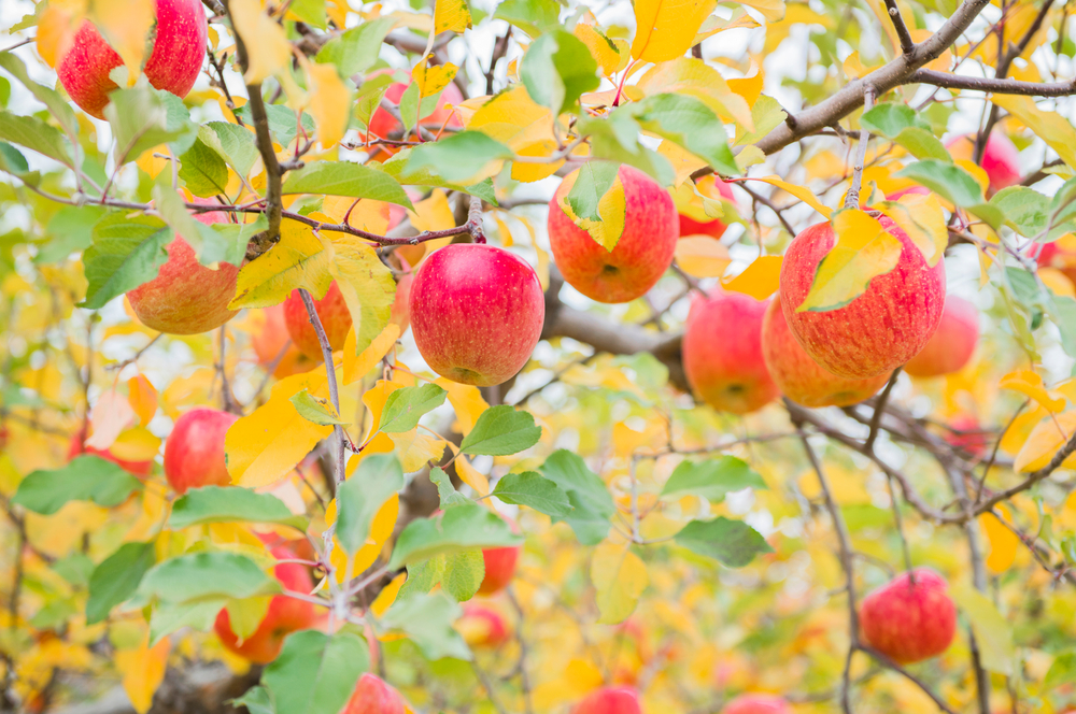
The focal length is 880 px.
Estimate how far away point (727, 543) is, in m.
0.632
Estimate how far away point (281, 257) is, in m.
0.464
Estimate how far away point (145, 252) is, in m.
0.433
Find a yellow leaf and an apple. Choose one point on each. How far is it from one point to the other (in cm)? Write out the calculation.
Yellow leaf: pixel (274, 433), depth: about 51.4 cm
Apple: pixel (866, 315), depth: about 51.5 cm
Gap in the image plane: about 35.5 cm
Depth gap = 51.5 - 51.4 = 0.1 cm
Distance = sqrt(gap in the image plane^2 + depth gap^2) = sqrt(35.5^2 + 0.1^2) = 35.5 cm
